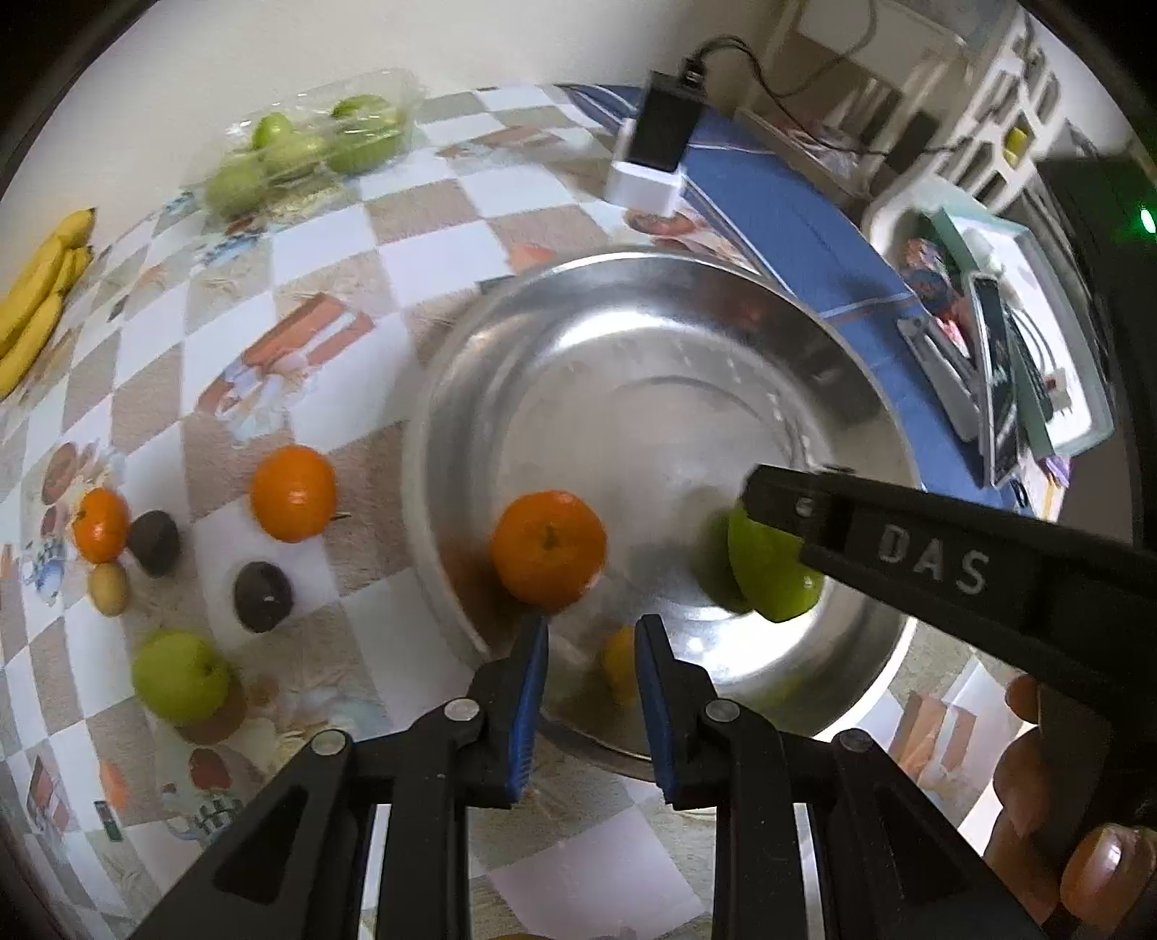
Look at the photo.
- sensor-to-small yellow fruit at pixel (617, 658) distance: 149 millimetres
